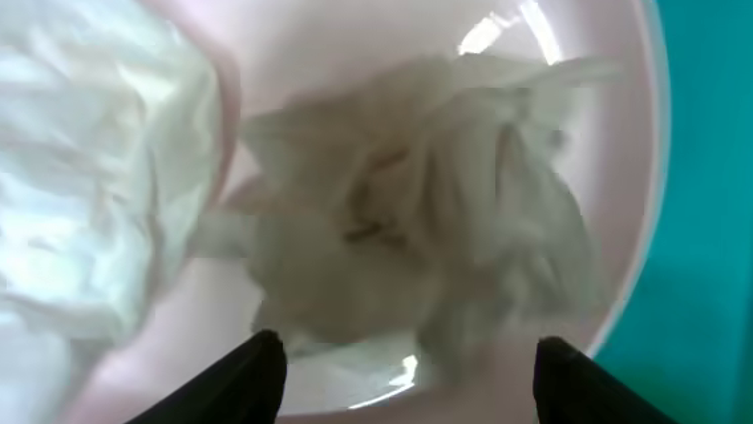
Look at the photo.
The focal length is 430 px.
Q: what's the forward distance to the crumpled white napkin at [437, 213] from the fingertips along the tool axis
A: about 30 mm
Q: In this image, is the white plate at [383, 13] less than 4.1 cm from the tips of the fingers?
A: no
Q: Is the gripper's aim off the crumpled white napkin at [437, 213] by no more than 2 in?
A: yes
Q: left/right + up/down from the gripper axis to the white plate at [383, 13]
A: 6 mm left, 67 mm up
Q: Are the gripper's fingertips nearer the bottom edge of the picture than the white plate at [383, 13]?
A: yes
